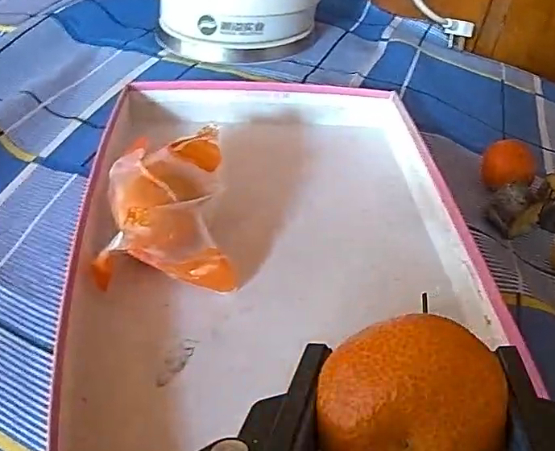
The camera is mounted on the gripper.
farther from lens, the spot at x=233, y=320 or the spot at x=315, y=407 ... the spot at x=233, y=320
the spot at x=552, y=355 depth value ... 21 cm
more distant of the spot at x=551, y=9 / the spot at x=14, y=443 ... the spot at x=551, y=9
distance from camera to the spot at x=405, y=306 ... 23 cm
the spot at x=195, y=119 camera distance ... 33 cm
